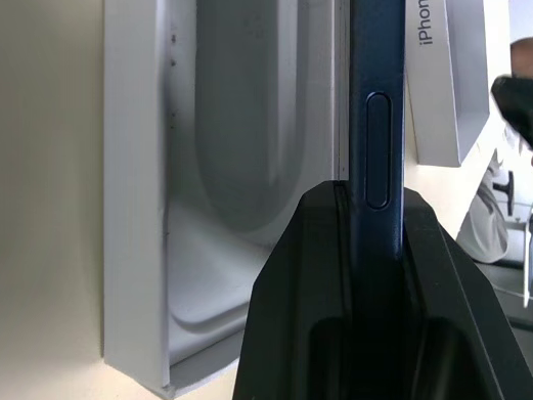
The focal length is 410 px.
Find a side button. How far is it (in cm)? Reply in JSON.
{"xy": [379, 148], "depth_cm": 6.4}
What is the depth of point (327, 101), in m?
0.119
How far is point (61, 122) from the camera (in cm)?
8.4
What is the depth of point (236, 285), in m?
0.115
